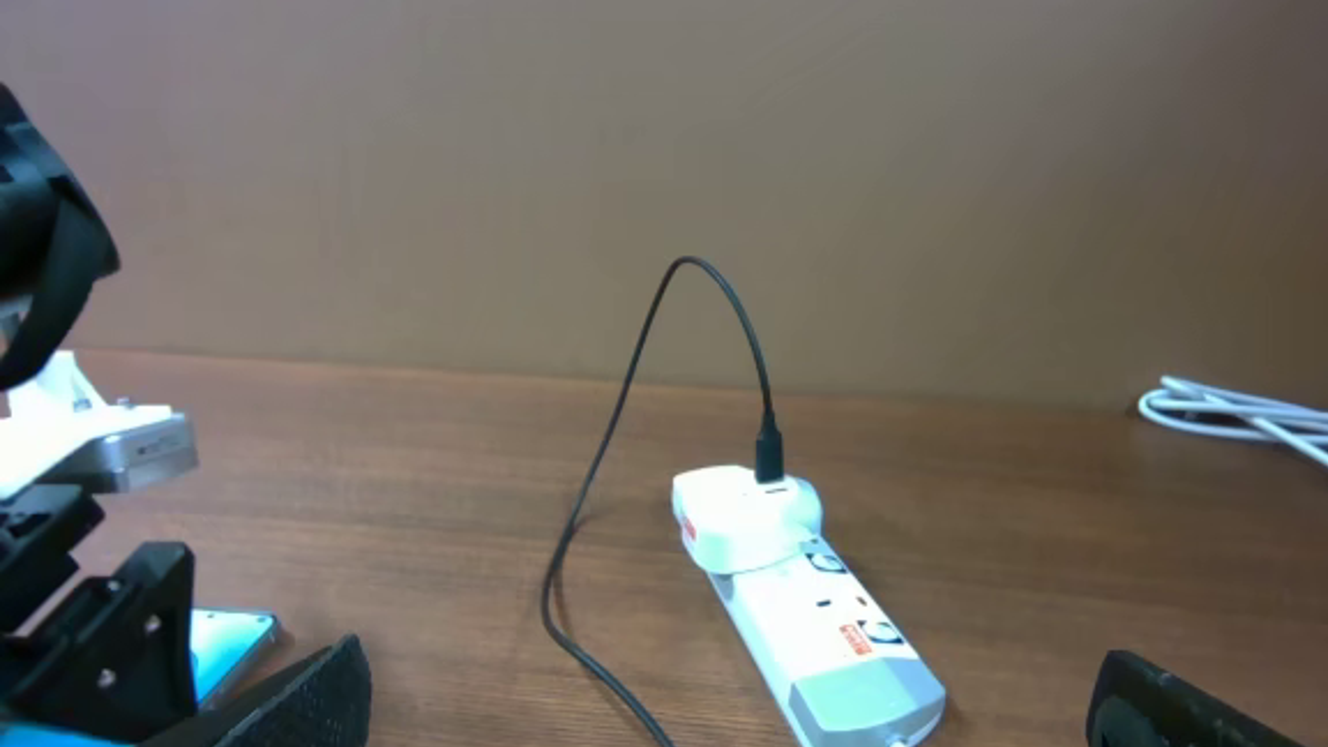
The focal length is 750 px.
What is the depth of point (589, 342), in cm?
63.8
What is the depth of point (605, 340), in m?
0.636
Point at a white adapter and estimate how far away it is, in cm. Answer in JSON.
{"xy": [847, 676], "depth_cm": 31.3}
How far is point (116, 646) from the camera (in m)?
0.234
